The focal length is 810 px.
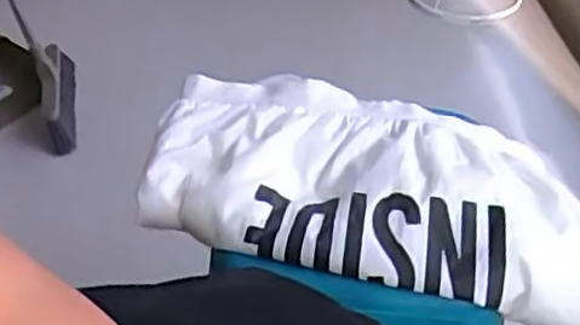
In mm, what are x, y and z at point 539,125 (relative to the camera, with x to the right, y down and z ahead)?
(526, -79, 1706)

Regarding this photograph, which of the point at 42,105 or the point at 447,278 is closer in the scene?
the point at 447,278

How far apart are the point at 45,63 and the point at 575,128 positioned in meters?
1.062

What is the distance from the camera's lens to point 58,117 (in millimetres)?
1580

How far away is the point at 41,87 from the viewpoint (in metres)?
1.593

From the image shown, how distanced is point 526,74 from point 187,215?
1.080 m

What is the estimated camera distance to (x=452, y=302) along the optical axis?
716mm

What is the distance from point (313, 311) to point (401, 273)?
0.551 feet

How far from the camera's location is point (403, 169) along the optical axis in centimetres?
76.2

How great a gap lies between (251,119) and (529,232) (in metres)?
0.298

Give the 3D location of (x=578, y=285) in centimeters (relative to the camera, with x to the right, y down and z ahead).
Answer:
(25.4, 10.9, 71.6)

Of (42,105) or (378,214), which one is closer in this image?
(378,214)

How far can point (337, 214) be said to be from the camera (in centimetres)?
74.0

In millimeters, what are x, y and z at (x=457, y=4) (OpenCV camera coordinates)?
(379, -359, 1831)

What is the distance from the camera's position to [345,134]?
2.671ft

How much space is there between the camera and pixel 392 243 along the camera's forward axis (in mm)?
725

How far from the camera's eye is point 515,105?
173.1 centimetres

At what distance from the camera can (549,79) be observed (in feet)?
5.449

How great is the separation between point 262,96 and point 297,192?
133mm

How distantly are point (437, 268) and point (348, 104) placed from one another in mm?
210

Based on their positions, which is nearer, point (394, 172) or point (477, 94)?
point (394, 172)

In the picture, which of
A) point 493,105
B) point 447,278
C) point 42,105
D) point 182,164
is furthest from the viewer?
point 493,105

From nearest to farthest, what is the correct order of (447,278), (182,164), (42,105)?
(447,278) → (182,164) → (42,105)
